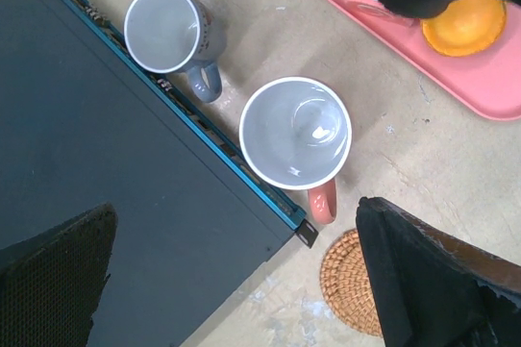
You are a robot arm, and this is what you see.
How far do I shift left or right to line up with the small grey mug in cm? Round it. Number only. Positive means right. -7
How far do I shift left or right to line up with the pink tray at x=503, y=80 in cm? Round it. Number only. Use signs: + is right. +21
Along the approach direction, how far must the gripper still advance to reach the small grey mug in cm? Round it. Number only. 21
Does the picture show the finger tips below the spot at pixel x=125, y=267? no
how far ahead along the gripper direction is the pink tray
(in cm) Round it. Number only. 18
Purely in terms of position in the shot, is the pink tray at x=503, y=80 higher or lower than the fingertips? higher
